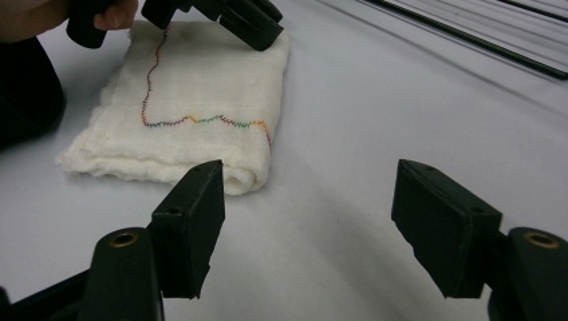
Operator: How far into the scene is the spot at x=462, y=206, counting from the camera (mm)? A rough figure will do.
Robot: 69 millimetres.
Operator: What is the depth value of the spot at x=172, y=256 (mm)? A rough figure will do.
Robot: 68 millimetres.
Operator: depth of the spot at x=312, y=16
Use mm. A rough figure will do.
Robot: 249 millimetres.
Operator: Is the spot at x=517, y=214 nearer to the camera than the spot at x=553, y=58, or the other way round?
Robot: The spot at x=517, y=214.
